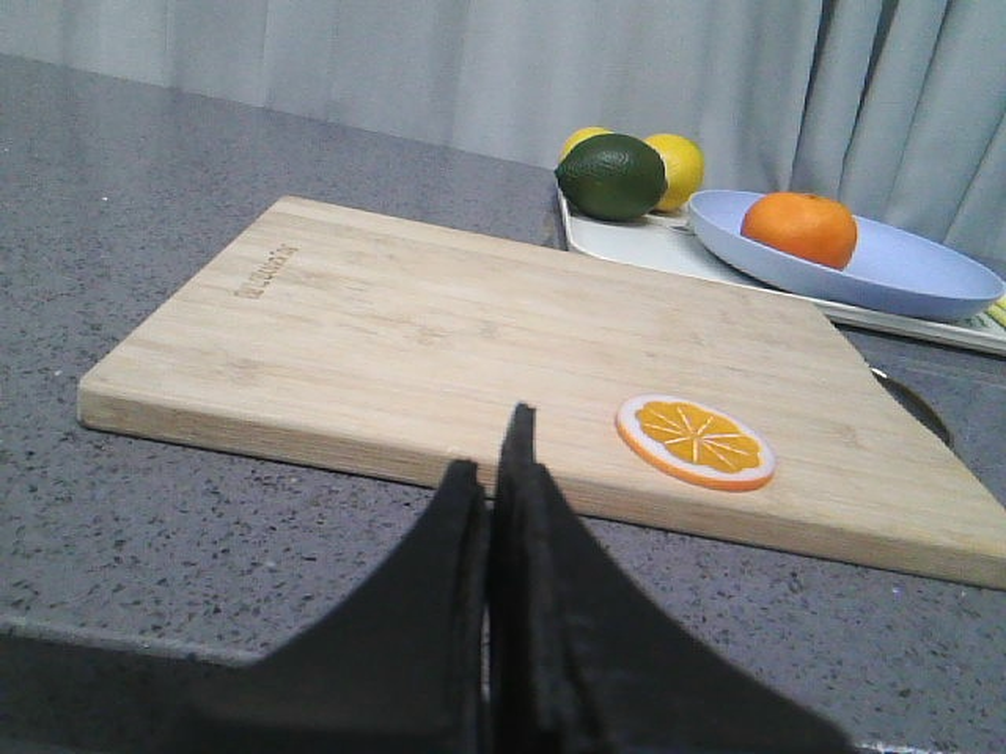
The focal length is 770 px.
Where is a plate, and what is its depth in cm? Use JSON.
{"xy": [945, 274], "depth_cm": 60.2}
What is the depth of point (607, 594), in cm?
8.1
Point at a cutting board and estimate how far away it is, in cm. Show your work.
Location: (354, 341)
Opposite edges: (160, 306), (942, 445)
Size in pixels = √((942 − 160)² + (445 − 306)²) = 794 px
True size ≈ 32.9 cm
Depth = focal length × true size / size in pixels = 770 × 32.9 / 794 = 31.9 cm
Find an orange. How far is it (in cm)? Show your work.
Location: (808, 226)
Opposite edges: (750, 208), (855, 240)
Size in pixels = √((855 − 750)² + (240 − 208)²) = 110 px
True size ≈ 7.2 cm
Depth = focal length × true size / size in pixels = 770 × 7.2 / 110 = 50.4 cm
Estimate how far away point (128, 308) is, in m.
0.332
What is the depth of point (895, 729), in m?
0.205
